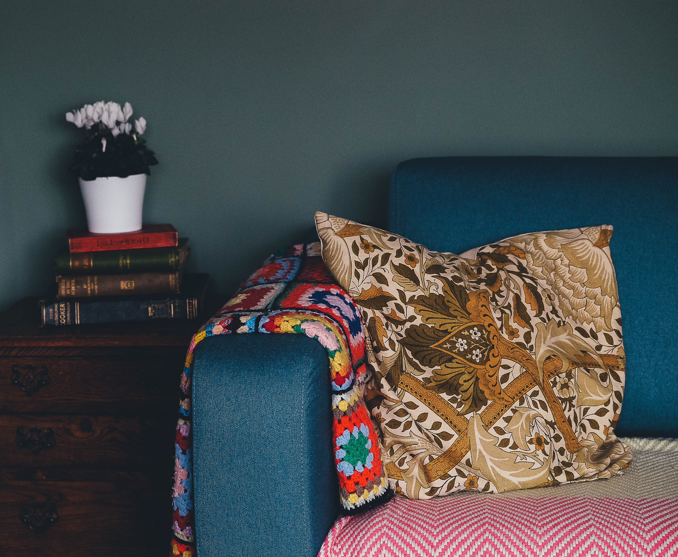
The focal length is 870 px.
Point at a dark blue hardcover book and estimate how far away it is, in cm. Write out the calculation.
Location: (126, 306)
Opposite edges: (41, 316), (203, 298)
Size in the image = sqrt((203 - 41)^2 + (316 - 298)^2) = 163 px
Actual size: about 26.6 cm
Depth = focal length * actual size / size in the image = 870 * 26.6 / 163 = 142.0 cm
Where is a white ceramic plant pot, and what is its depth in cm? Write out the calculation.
Location: (114, 203)
Opposite edges: (85, 212), (145, 190)
Size in the image = sqrt((145 - 85)^2 + (212 - 190)^2) = 64 px
Actual size: about 10.7 cm
Depth = focal length * actual size / size in the image = 870 * 10.7 / 64 = 145.5 cm
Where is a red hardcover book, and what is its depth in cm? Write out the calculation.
Location: (123, 239)
Opposite edges: (69, 243), (176, 235)
Size in the image = sqrt((176 - 69)^2 + (243 - 235)^2) = 107 px
Actual size: about 17.9 cm
Depth = focal length * actual size / size in the image = 870 * 17.9 / 107 = 145.5 cm
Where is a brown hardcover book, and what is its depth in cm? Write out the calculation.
Location: (117, 284)
Opposite edges: (57, 287), (180, 283)
Size in the image = sqrt((180 - 57)^2 + (287 - 283)^2) = 123 px
Actual size: about 20.0 cm
Depth = focal length * actual size / size in the image = 870 * 20.0 / 123 = 141.5 cm
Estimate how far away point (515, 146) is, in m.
1.576
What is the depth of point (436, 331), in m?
1.170
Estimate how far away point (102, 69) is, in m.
1.583
